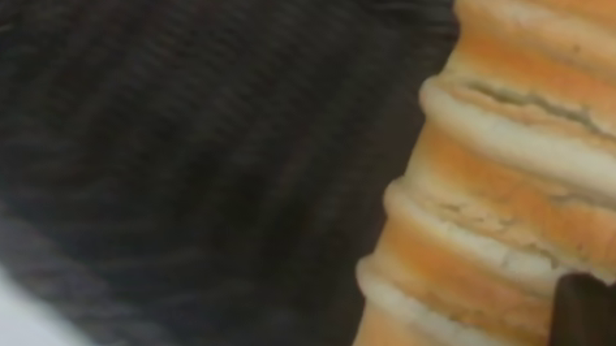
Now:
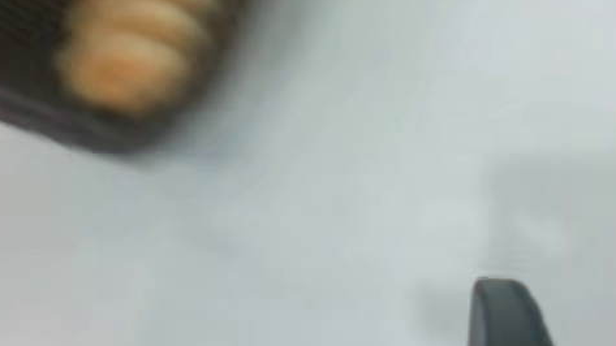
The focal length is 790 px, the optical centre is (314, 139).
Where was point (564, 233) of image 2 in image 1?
out of view
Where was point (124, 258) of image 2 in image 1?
out of view
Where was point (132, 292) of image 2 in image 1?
out of view
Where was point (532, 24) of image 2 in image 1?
out of view
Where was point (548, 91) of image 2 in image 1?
out of view
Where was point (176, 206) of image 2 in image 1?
out of view
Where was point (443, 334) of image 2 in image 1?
out of view
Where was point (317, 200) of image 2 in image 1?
out of view
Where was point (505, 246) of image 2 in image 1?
out of view
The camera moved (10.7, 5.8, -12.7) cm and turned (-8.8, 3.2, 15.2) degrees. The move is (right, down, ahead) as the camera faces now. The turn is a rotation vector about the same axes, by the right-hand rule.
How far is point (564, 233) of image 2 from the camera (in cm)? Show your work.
In image 1: out of view, so can't triangulate
Estimated depth ≈ 39.7 cm
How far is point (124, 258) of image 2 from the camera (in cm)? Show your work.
In image 1: out of view, so can't triangulate
Estimated depth ≈ 43.1 cm
